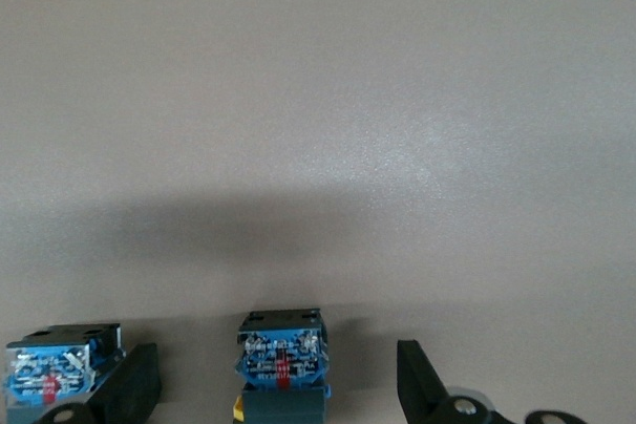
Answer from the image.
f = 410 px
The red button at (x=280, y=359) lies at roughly sixteen centimetres from the camera.
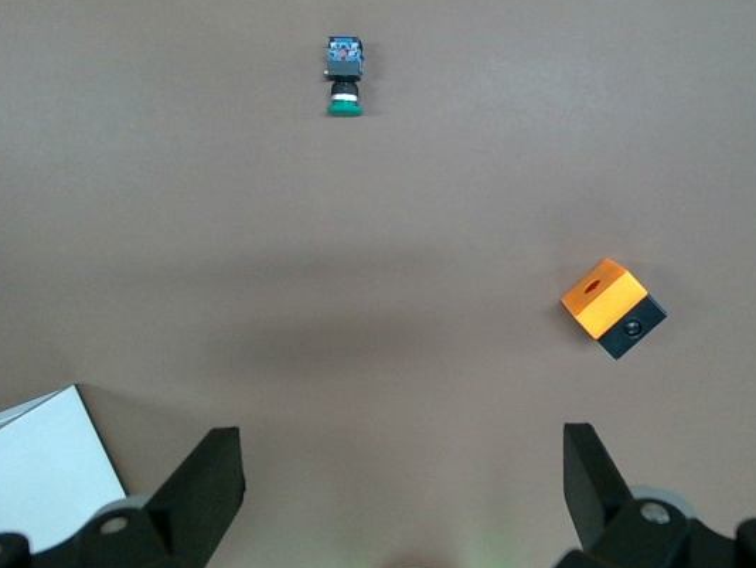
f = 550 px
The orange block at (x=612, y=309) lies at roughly fifty-six centimetres from the camera.
